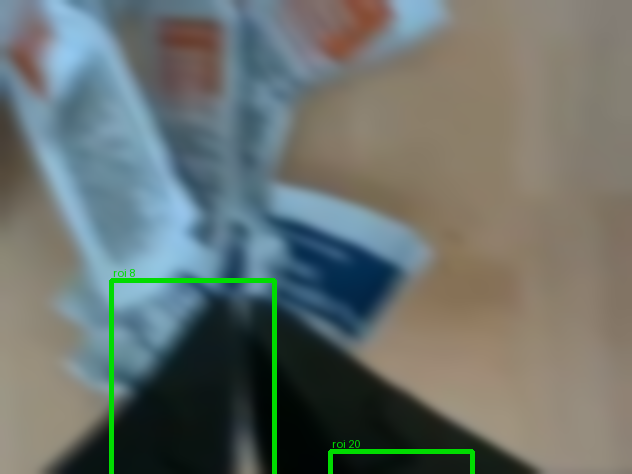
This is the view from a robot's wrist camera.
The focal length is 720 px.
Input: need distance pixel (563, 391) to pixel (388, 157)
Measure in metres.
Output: About 0.059 metres.
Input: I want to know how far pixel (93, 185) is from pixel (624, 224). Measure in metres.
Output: About 0.103 metres.
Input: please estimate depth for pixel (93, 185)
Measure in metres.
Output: About 0.140 metres.
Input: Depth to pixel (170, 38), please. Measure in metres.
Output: About 0.148 metres.
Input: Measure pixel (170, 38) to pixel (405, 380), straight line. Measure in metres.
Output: About 0.089 metres.
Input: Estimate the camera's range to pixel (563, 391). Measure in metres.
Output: About 0.156 metres.
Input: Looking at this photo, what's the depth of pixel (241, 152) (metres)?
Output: About 0.153 metres.
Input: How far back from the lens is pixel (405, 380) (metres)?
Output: About 0.161 metres.
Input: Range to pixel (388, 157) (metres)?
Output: About 0.152 metres.
